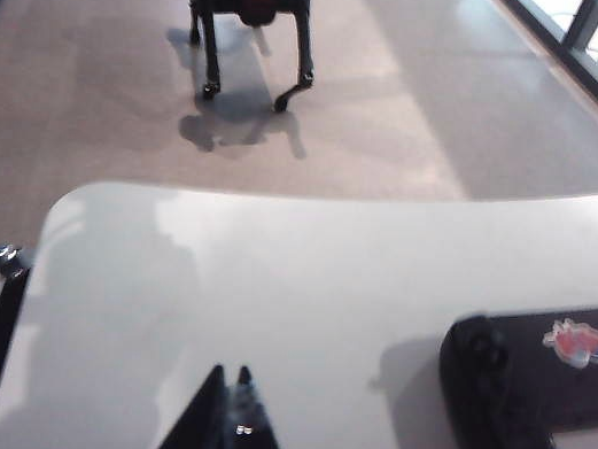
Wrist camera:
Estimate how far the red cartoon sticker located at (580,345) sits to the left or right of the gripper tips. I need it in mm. Right 222 mm
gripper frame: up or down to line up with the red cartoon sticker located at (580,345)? Down
